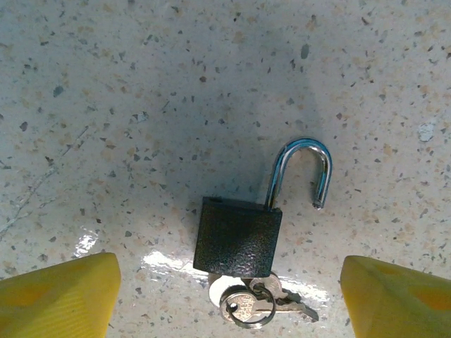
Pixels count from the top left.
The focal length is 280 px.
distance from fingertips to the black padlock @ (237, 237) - 1.4 centimeters.
